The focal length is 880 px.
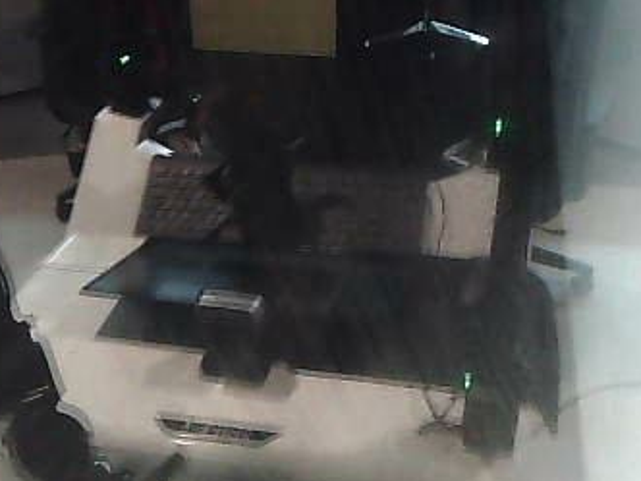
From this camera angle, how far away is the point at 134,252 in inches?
51.37

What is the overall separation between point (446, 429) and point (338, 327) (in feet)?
0.626

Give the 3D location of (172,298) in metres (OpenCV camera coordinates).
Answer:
(-0.194, 0.076, 1.150)

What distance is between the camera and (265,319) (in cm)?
103.5

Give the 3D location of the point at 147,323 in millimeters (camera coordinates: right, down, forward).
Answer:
(-228, 110, 1157)

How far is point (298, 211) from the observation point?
4.331 ft

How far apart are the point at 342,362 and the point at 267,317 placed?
118 mm

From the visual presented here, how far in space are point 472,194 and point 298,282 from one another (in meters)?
0.308

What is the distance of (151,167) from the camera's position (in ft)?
4.567

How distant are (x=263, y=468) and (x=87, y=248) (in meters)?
0.547

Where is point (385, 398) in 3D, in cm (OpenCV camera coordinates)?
(7.6, 18.7, 102.8)

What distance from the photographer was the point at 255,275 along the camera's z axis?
1206mm

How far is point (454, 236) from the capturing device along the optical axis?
50.76 inches

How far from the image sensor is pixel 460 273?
1.218 metres

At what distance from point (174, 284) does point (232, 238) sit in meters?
0.163

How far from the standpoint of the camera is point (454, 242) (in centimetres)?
128.6

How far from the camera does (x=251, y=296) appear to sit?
1018mm
